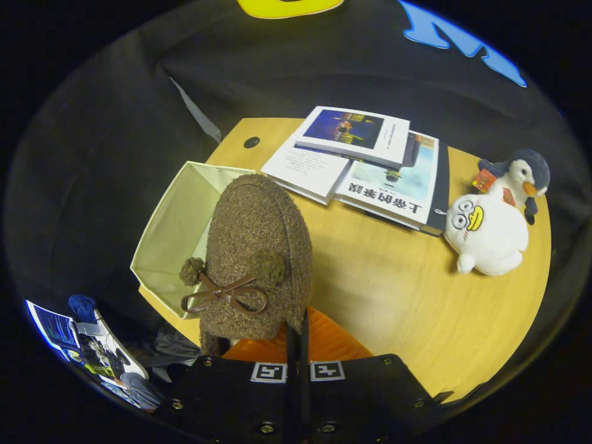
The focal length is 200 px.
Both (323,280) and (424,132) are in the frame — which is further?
(424,132)

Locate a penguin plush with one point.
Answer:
(520, 175)

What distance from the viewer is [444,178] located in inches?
13.41

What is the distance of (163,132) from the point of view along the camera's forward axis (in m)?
0.67

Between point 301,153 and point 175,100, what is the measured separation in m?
0.73

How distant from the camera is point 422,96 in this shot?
35.6 centimetres

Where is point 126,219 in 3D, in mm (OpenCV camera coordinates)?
(-762, -22, 675)

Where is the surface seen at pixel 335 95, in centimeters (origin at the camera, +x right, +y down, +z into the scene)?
(11.7, -44.9, 50.2)

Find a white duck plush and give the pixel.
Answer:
[487, 235]

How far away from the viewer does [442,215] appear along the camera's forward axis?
0.31 m

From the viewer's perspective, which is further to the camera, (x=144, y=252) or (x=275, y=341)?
(x=144, y=252)

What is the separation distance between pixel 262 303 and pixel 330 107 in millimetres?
530

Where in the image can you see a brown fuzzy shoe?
[255, 246]

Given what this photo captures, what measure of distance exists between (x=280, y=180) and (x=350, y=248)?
212 millimetres

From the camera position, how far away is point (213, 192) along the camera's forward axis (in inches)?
19.34

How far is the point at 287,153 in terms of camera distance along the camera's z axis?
0.43 m

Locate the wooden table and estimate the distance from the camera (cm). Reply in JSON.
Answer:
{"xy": [391, 296], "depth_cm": 32.0}

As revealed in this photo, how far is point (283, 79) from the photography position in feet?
1.62

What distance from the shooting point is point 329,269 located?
376mm

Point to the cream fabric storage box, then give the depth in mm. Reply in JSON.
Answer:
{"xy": [175, 227], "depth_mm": 399}

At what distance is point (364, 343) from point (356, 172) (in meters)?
0.37

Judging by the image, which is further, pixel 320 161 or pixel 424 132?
pixel 424 132
